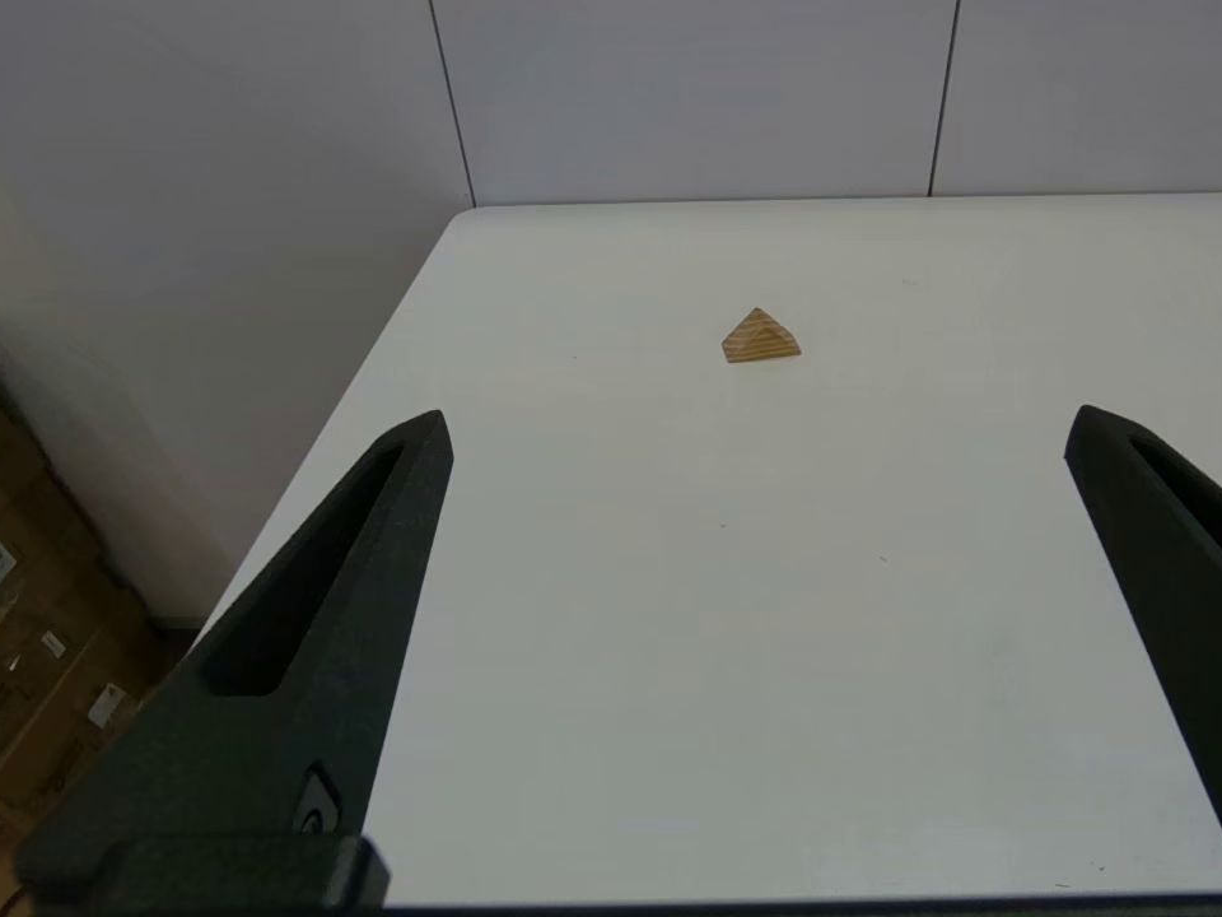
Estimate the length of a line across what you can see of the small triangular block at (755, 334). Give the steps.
Actual span ≈ 4.0 cm
Edge pixels: (725, 339), (786, 330)
Apparent span = √((786 - 725)² + (339 - 330)²) = 62 px
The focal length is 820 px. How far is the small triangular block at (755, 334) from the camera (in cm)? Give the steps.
Depth = focal length · actual span / apparent span = 820 · 4.0 / 62 = 52.9 cm
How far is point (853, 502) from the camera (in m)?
0.42
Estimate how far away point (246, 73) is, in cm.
66.4
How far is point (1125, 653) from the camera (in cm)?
34.7
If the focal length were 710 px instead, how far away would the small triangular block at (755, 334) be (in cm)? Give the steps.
Depth = focal length · actual span / apparent span = 710 · 4.0 / 62 = 45.8 cm
